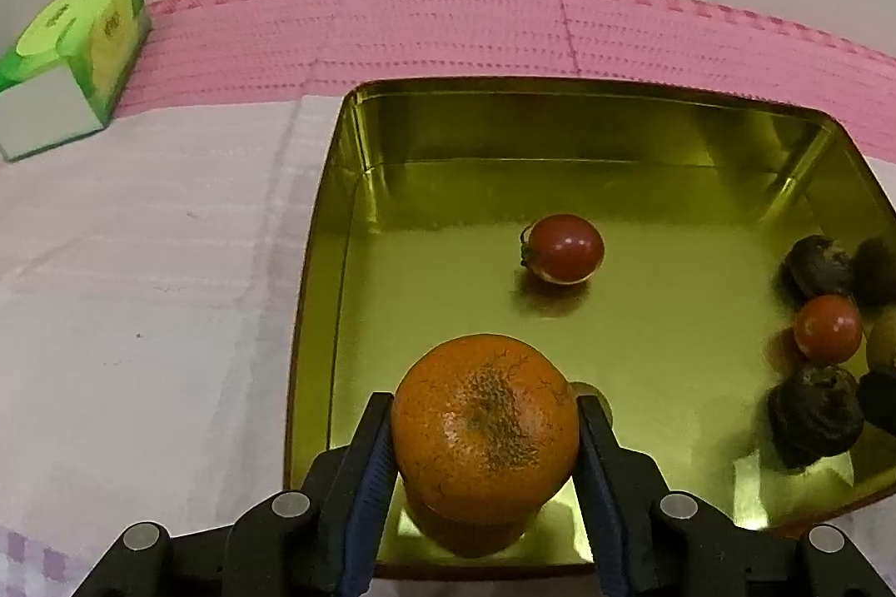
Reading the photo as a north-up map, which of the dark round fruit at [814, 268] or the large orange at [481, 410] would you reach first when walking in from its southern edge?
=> the large orange
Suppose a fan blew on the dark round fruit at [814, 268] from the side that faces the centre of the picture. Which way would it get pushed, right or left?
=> right
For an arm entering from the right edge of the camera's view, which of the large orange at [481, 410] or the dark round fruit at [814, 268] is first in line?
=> the dark round fruit
